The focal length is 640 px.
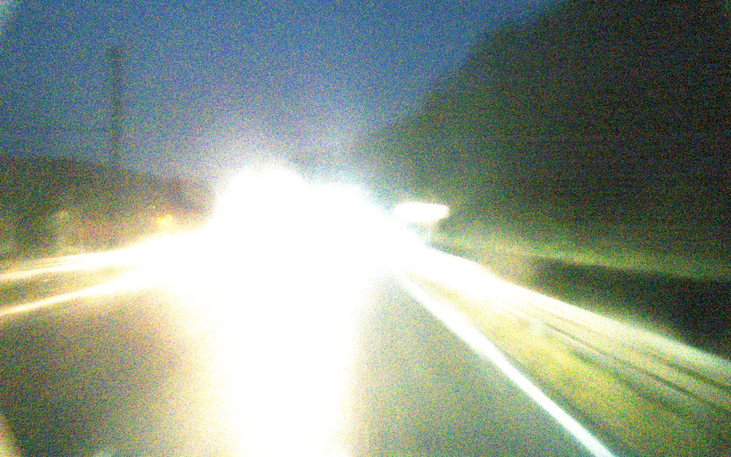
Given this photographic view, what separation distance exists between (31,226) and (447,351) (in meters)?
83.9

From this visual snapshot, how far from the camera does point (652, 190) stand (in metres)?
14.1

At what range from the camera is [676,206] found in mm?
12878

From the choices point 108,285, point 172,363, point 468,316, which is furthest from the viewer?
point 108,285

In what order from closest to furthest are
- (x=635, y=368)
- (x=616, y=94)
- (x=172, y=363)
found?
(x=635, y=368) → (x=172, y=363) → (x=616, y=94)

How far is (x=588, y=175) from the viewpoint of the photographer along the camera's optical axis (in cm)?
1679

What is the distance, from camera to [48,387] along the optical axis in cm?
598

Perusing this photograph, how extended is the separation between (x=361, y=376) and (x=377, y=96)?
27425 millimetres

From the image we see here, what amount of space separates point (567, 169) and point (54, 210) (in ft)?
249

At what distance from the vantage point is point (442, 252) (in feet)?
91.9

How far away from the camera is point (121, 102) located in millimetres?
28678

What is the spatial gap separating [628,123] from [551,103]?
13.5 m

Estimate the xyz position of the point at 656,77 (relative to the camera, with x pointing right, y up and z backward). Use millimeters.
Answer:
(7592, 3756, -16587)

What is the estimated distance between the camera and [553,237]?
17.4 metres

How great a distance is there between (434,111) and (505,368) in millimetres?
26982

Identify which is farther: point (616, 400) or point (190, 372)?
point (190, 372)

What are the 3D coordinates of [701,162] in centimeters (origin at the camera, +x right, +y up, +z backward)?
(598, 111, -1130)

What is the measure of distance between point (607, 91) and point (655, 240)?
975 centimetres

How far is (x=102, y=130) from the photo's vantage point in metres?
28.6

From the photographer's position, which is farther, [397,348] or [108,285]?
[108,285]

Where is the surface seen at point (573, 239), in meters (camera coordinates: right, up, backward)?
(5.20, -0.27, -15.88)

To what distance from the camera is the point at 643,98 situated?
1745 cm

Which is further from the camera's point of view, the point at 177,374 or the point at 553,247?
the point at 553,247
